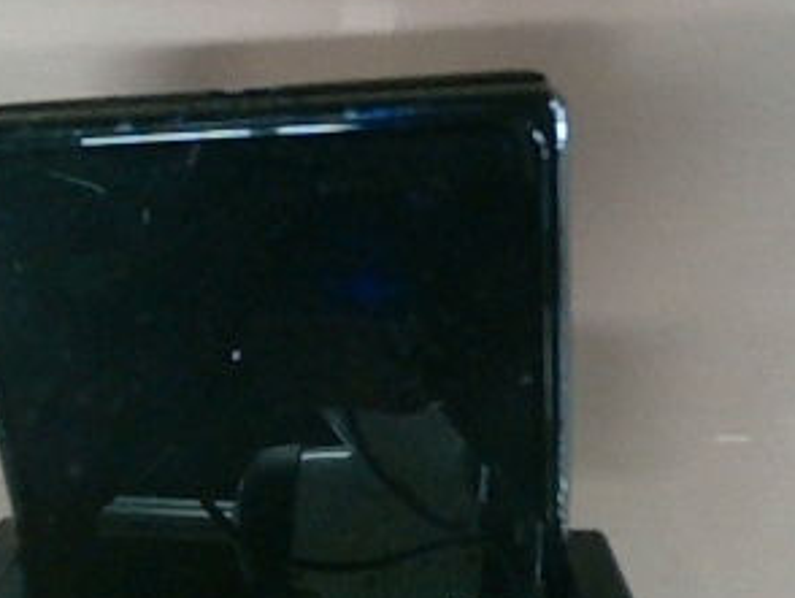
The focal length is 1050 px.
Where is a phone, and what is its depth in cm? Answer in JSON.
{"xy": [269, 315], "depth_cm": 12.1}
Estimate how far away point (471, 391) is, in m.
0.123
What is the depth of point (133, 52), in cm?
17.1
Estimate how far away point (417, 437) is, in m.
0.125
